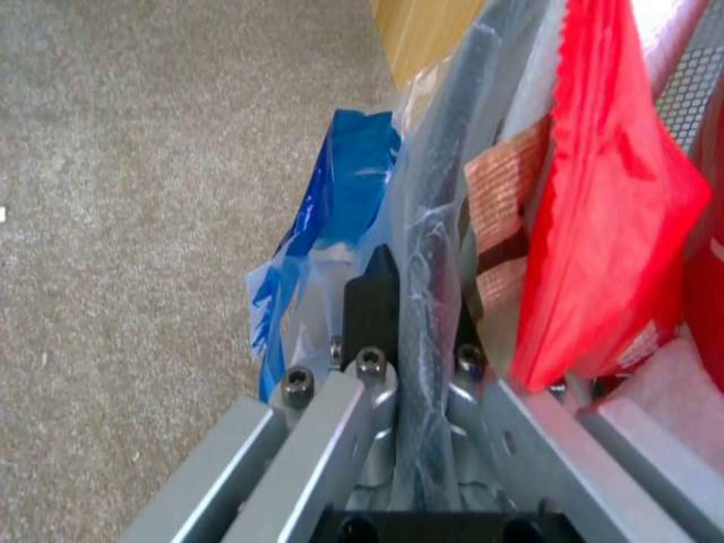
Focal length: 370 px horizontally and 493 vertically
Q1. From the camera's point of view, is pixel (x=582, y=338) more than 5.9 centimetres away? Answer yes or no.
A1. Yes.

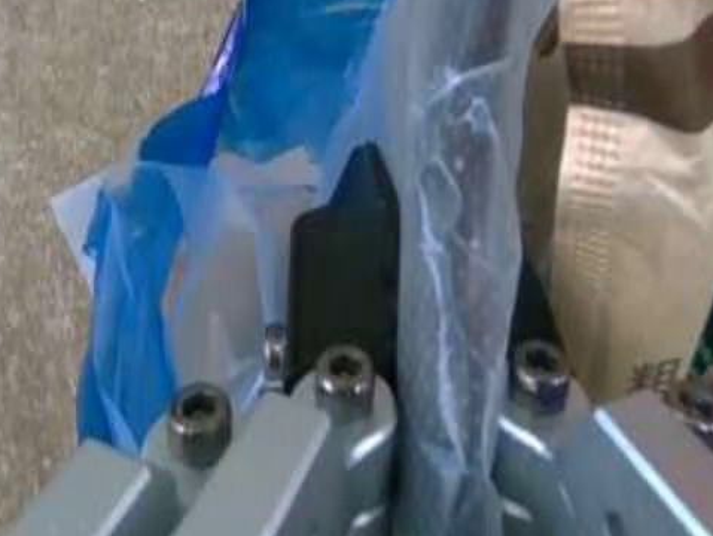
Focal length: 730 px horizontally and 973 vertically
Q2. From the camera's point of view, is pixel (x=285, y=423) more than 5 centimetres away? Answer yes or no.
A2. Yes.

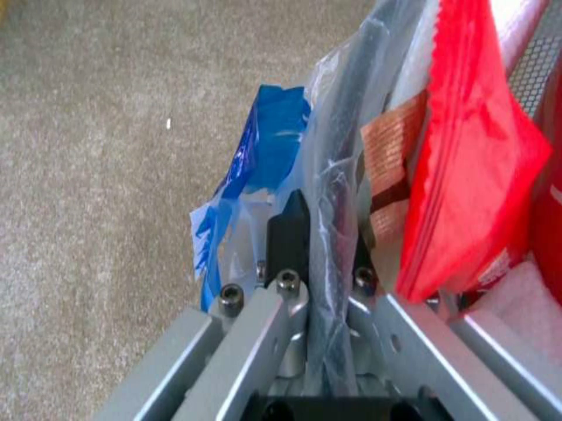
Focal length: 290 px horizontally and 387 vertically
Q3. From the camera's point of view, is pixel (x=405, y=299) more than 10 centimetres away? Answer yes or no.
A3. No.

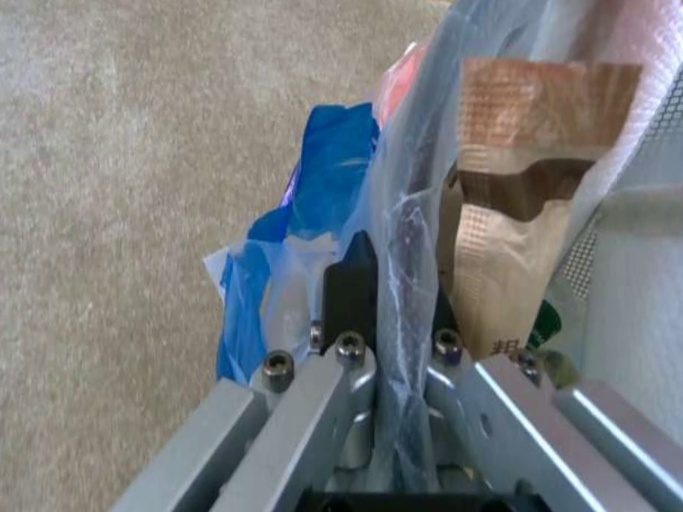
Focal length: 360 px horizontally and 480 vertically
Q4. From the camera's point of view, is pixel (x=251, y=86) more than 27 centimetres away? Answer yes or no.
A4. Yes.

